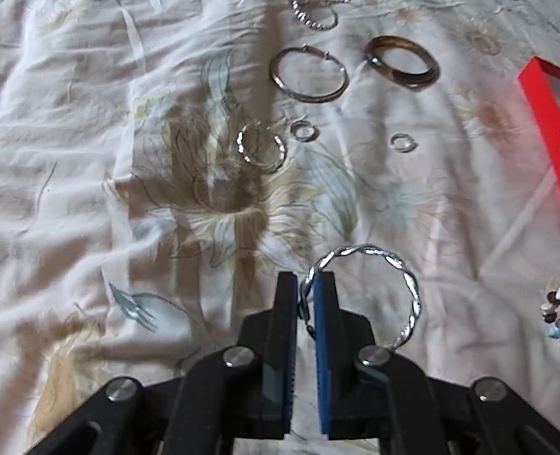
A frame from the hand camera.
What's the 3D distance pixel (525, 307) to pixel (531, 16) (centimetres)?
57cm.
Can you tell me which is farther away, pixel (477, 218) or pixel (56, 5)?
Pixel (56, 5).
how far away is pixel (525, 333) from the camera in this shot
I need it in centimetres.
23cm.
